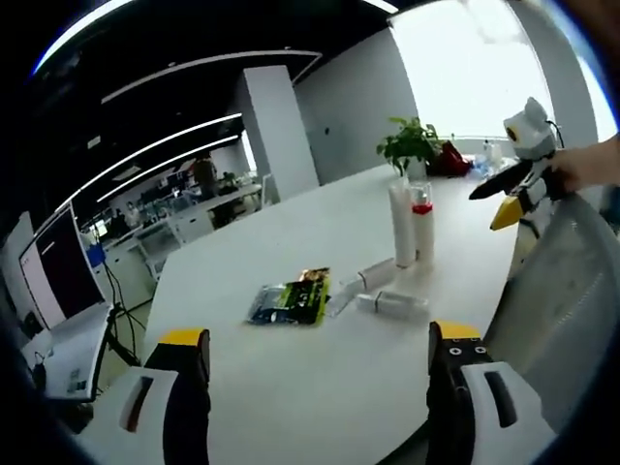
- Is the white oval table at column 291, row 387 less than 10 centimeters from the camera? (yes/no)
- no
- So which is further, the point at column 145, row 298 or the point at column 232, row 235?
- the point at column 145, row 298
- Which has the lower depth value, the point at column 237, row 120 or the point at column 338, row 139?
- the point at column 338, row 139
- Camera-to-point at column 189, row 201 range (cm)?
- ~361 centimeters
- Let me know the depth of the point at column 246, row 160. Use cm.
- ~458 centimeters
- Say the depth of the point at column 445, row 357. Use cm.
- ~6 centimeters
